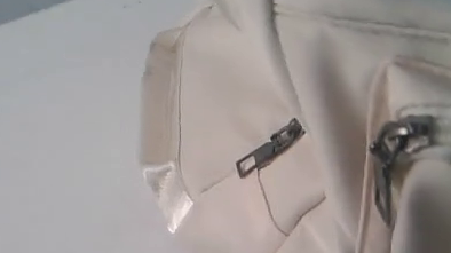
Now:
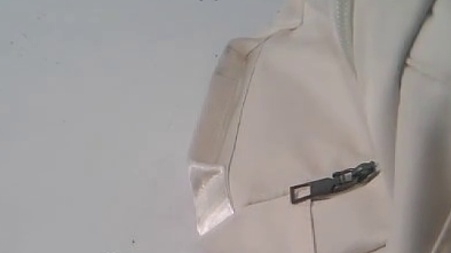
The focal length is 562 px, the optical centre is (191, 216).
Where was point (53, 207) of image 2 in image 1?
[28, 249]
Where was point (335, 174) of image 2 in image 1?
[273, 136]
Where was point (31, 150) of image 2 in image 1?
out of view
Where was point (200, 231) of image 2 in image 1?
[171, 230]
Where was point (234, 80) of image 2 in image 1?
[166, 74]
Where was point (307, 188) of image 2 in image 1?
[251, 158]
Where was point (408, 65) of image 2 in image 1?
[276, 13]
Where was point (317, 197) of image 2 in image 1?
[262, 164]
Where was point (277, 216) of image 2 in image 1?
[232, 194]
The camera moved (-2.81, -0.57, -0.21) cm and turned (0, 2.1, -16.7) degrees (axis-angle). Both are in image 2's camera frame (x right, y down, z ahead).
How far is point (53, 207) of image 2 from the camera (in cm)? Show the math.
In image 1: (28, 249)
Lens distortion: small
Without the rotation = (28, 249) rotated by (0, -2.1, 16.7) degrees = (3, 198)
Parallax in x = 3 - 53 = -50 px
Pixels from centre = 3 - 191 = -188 px
Depth = (focal length * move right - pixels from centre * move ahead) / parallax = (562 * (-2.81) - (-188) * (-0.21)) / (-50) = (-1579.22 - 39.48) / (-50) = -1618.7 / (-50) = 32.4 cm
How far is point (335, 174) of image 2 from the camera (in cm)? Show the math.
In image 1: (273, 136)
Lens distortion: small
Without the rotation = (273, 136) rotated by (0, -2.1, 16.7) degrees = (272, 160)
Parallax in x = 272 - 335 = -63 px
Pixels from centre = 272 - 191 = 81 px
Depth = (focal length * move right - pixels from centre * move ahead) / parallax = (562 * (-2.81) - 81 * (-0.21)) / (-63) = (-1579.22 - (-17.01)) / (-63) = -1562.21 / (-63) = 24.8 cm
